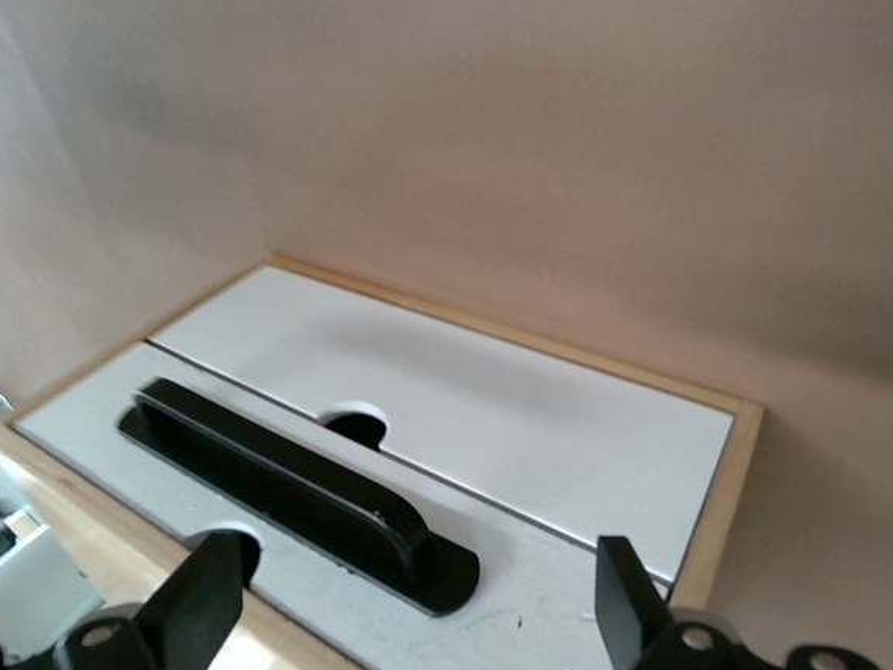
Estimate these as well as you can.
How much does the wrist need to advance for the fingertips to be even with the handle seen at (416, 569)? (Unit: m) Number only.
0.051
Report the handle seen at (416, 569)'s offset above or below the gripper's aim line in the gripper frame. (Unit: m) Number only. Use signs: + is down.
0.033
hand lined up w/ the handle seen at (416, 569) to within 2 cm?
no
